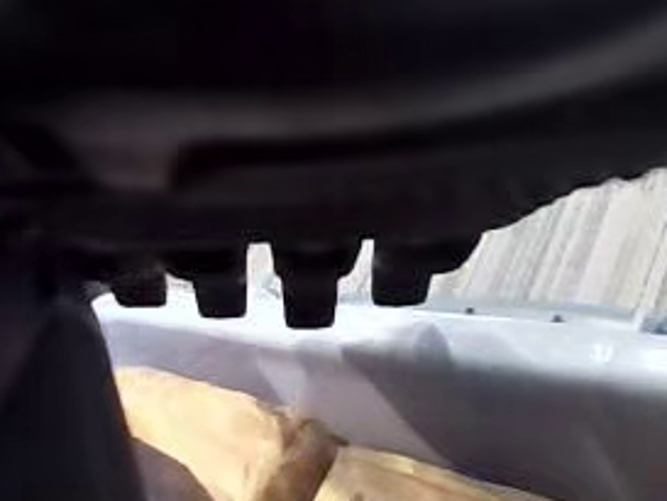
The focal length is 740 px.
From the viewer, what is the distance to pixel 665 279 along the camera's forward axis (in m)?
0.73

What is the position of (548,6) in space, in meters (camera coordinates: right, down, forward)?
(0.015, -0.017, 0.059)

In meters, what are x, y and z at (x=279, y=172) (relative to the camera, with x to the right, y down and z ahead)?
(-0.005, -0.006, 0.064)

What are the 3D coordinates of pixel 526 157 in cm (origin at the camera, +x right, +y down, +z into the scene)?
(1.6, -0.8, 7.0)

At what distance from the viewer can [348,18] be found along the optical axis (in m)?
0.06

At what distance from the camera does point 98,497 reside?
67 mm

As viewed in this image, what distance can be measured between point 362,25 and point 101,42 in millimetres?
20

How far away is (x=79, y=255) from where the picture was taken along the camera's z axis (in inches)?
2.74

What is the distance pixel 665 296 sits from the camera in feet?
2.37

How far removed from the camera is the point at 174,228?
70 millimetres

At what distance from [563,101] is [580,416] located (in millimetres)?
99

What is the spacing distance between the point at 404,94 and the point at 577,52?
0.040 ft

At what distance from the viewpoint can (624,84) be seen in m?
0.06

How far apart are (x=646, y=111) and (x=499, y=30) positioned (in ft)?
0.06

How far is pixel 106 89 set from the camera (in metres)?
0.06

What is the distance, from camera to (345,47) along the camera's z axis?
6.0 cm
